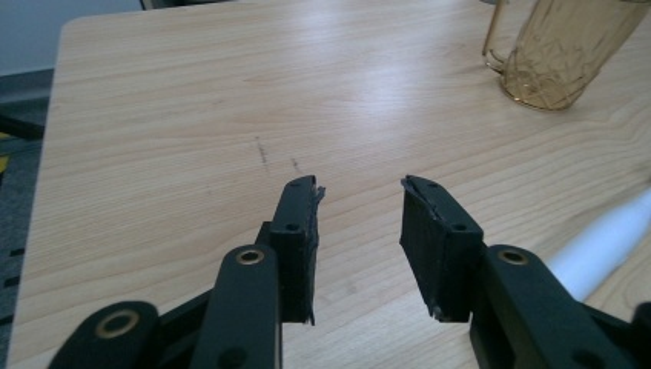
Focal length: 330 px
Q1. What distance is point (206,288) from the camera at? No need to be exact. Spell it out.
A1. eighteen centimetres

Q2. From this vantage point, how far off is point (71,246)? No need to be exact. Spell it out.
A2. twenty centimetres

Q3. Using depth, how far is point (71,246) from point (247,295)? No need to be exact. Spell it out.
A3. nineteen centimetres

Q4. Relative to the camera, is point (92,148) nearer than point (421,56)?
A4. yes

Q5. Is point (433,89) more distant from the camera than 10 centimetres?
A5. yes

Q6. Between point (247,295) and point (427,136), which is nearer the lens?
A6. point (247,295)

